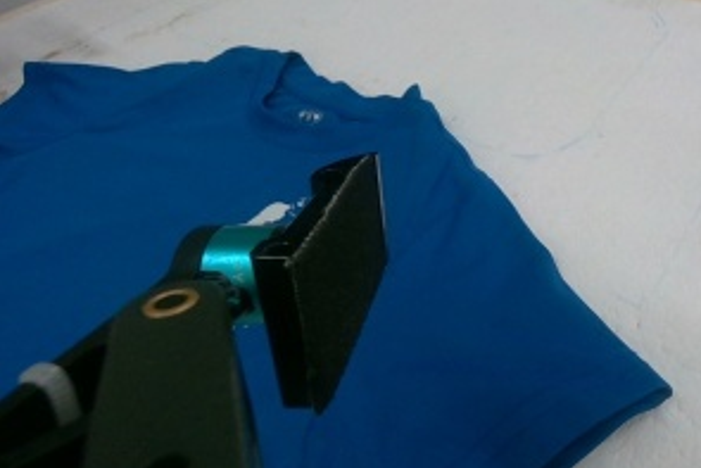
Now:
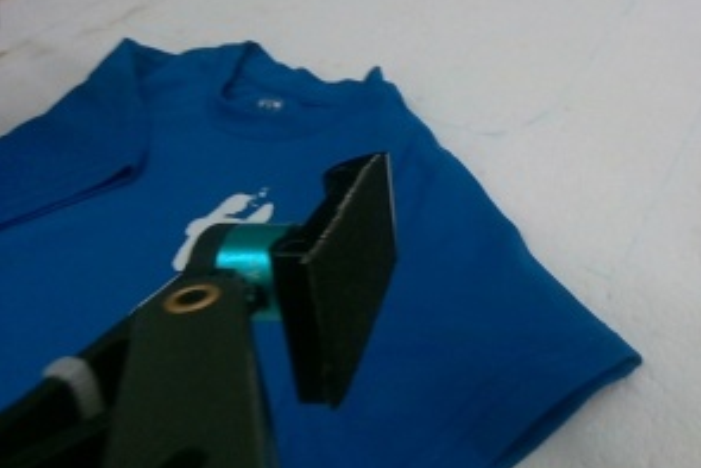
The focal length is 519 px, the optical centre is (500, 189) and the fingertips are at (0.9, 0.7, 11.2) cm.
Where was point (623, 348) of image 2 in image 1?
[653, 378]
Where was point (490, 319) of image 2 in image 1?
[521, 343]
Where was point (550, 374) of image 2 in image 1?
[577, 402]
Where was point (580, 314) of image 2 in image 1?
[611, 342]
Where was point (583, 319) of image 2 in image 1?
[613, 347]
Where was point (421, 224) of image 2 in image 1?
[455, 243]
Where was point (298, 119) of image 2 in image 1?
[336, 132]
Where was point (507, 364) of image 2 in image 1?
[537, 389]
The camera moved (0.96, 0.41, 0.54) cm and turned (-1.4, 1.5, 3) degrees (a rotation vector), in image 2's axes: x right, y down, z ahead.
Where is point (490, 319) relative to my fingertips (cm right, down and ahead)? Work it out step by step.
Same point in image 1: (521, 343)
Lens distortion: small
Corrected for the turn = (521, 343) rotated by (1.4, -1.5, -3) degrees = (515, 328)
Parallax in x = 515 - 490 = 25 px
Pixels from centre = 515 - 500 = 15 px
Depth = (focal length * move right - pixels from centre * move ahead) / parallax = (519 * 0.96 - 15 * 0.54) / 25 = (498.24 - 8.1) / 25 = 490.14 / 25 = 19.6 cm
Right of the camera = (x - centre x) * depth / focal length = (490 - 500) * 19.6 / 519 = -0.4 cm
Down from the camera = (y - centre y) * depth / focal length = (319 - 189) * 19.6 / 519 = 4.9 cm
Offset = (right, down, depth) - fingertips = (-0.4, 4.9, 19.6) - (0.9, 0.7, 11.2) = (-1.3, 4.2, 8.4) cm
Would the fingertips close on that exact spot? no
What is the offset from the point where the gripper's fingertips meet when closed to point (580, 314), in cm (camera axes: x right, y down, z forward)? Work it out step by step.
Same point in image 1: (611, 342)
Lens distortion: small
Corrected for the turn = (611, 342) rotated by (1.4, -1.5, -3) degrees = (604, 322)
Parallax in x = 604 - 580 = 24 px
Pixels from centre = 604 - 500 = 104 px
Depth = (focal length * move right - pixels from centre * move ahead) / parallax = (519 * 0.96 - 104 * 0.54) / 24 = (498.24 - 56.16) / 24 = 442.08 / 24 = 18.4 cm
Right of the camera = (x - centre x) * depth / focal length = (580 - 500) * 18.4 / 519 = 2.8 cm
Down from the camera = (y - centre y) * depth / focal length = (314 - 189) * 18.4 / 519 = 4.4 cm
Offset = (right, down, depth) - fingertips = (2.8, 4.4, 18.4) - (0.9, 0.7, 11.2) = (1.9, 3.7, 7.2) cm
Would the fingertips close on that exact spot? no
